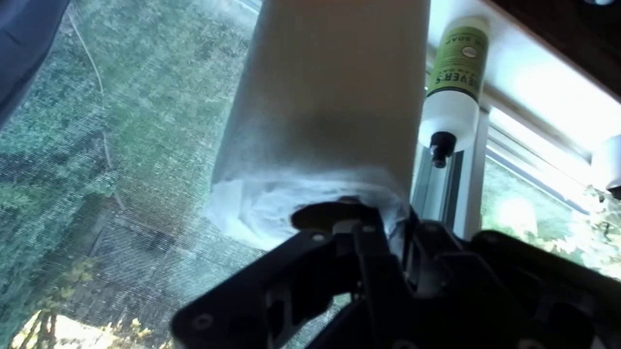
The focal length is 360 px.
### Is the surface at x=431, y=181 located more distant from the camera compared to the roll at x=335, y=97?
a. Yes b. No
a

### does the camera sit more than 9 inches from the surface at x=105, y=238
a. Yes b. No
a

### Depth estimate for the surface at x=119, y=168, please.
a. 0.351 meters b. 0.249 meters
a

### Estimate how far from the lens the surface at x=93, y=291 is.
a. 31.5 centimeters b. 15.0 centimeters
a

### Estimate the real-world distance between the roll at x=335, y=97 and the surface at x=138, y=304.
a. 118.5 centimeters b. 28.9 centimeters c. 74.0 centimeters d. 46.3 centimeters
b

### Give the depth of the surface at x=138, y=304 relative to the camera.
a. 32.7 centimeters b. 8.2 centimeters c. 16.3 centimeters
a

